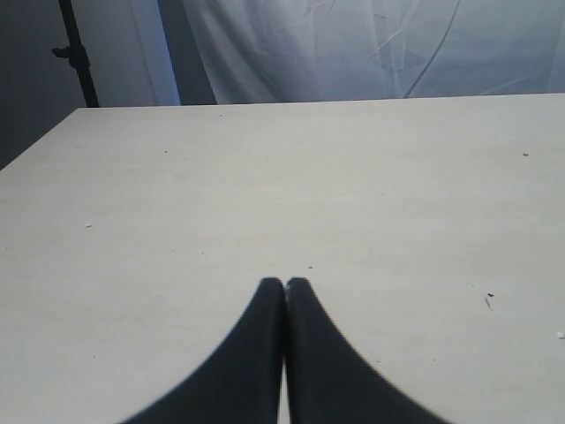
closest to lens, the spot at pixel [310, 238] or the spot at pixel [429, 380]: the spot at pixel [429, 380]
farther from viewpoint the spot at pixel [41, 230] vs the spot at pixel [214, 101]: the spot at pixel [214, 101]
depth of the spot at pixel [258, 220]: 44 centimetres
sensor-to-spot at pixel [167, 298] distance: 36 centimetres
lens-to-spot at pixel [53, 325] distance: 34 centimetres
